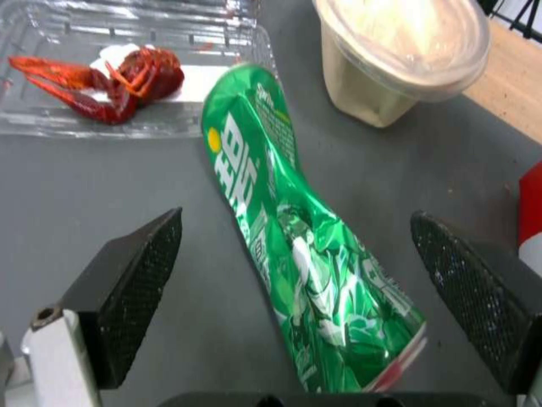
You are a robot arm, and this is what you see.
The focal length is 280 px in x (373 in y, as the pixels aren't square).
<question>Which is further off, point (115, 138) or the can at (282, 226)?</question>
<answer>Point (115, 138).</answer>
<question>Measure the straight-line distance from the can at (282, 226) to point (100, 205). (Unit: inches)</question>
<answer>Approximately 4.7 in.</answer>
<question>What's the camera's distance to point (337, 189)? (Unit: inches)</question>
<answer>Approximately 8.6 in.</answer>
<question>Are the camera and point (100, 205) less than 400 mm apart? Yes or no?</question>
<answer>Yes.</answer>
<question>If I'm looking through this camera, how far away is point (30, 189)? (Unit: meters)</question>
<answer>Approximately 0.169 m.</answer>
